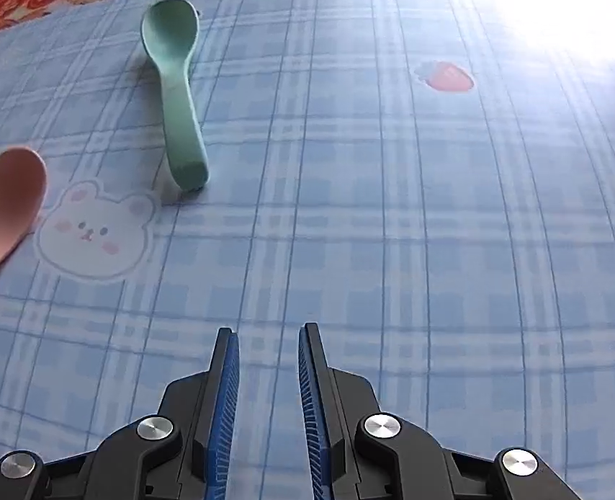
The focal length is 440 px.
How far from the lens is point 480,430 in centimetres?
13.1

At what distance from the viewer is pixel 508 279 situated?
155 millimetres

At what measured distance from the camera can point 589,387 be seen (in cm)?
13.1

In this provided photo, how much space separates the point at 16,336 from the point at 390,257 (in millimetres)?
162

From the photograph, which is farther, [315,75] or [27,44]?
[27,44]

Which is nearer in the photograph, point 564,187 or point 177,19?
point 564,187

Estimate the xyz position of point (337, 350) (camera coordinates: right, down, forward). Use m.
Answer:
(0.011, 0.034, 0.150)

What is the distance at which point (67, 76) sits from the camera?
252mm

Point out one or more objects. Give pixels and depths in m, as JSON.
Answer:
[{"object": "green spoon", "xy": [176, 84], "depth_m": 0.198}]

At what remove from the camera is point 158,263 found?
0.17 m

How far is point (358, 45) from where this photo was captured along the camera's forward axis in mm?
228

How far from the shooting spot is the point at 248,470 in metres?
0.13

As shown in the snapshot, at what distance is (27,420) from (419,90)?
0.762ft

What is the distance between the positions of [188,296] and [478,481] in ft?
0.41

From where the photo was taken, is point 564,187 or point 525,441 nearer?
point 525,441

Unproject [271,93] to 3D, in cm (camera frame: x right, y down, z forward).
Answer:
(-1.7, -7.9, 21.5)

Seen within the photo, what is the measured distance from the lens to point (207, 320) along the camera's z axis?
160 millimetres

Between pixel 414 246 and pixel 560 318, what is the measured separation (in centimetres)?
6.4
